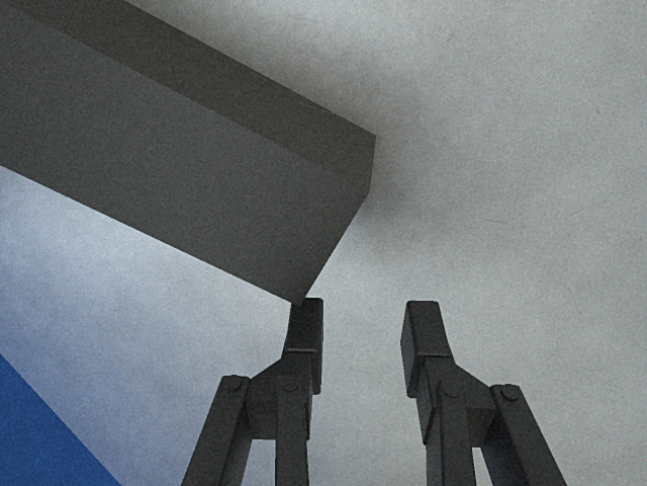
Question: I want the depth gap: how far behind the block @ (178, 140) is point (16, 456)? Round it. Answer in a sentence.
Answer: Along the optical axis, point (16, 456) is offset behind the block @ (178, 140) by 45 cm.

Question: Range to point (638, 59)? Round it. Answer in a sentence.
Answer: Point (638, 59) sits 14 cm from the camera.

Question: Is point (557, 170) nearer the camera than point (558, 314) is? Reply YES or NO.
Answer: YES

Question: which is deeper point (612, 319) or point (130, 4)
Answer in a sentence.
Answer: Of point (612, 319) and point (130, 4), the more distant from the viewpoint is point (612, 319).

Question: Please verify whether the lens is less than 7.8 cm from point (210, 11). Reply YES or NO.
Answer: NO

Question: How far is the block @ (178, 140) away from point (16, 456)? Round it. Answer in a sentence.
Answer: As the crow flies, the block @ (178, 140) to point (16, 456) is 64 cm.

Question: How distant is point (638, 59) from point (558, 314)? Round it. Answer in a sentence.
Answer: distance from point (558, 314) to point (638, 59) is roughly 10 cm

